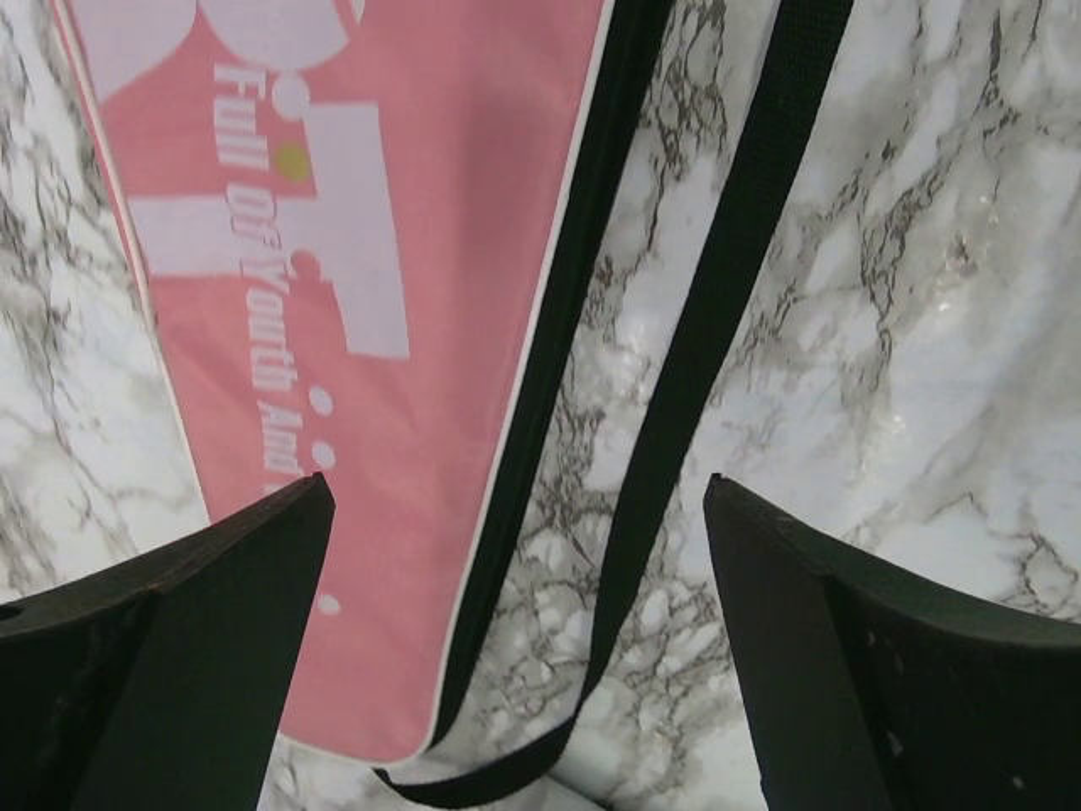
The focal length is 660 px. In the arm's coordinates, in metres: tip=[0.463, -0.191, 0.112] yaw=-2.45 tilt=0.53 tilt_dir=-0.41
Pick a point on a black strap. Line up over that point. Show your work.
Black strap: pixel (808, 29)
Where the gripper would land: (596, 365)
Offset right in the picture ≈ 0.056 m
Offset up in the picture ≈ 0.100 m
Picture right, in the arm's axes = (cos(yaw), sin(yaw)) = (cos(-2.45), sin(-2.45)) = (-0.770, -0.638)
Picture up, in the arm's axes = (-sin(yaw), cos(yaw)) = (0.638, -0.770)
Move = offset right · picture right + offset up · picture up = 0.056 · (-0.770, -0.638) + 0.100 · (0.638, -0.770) = (0.021, -0.113) m
Target = tip + move = (0.463, -0.191) + (0.021, -0.113) = (0.484, -0.304) m
Distance to move = √(0.021² + (-0.113)²) = 0.115 m
Already lined up (within 0.02 m)? 0.115 ≥ 0.02, so no
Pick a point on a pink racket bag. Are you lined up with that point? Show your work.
Pink racket bag: pixel (362, 190)
Where the gripper would land: (596, 365)
Offset right in the picture ≈ -0.073 m
Offset up in the picture ≈ 0.059 m
Picture right, in the arm's axes = (cos(yaw), sin(yaw)) = (cos(-2.45), sin(-2.45)) = (-0.770, -0.638)
Picture up, in the arm's axes = (-sin(yaw), cos(yaw)) = (0.638, -0.770)
Move = offset right · picture right + offset up · picture up = -0.073 · (-0.770, -0.638) + 0.059 · (0.638, -0.770) = (0.094, 0.001) m
Target = tip + move = (0.463, -0.191) + (0.094, 0.001) = (0.557, -0.190) m
Distance to move = √(0.094² + 0.001²) = 0.094 m
Lined up (within 0.02 m)? 0.094 ≥ 0.02, so no
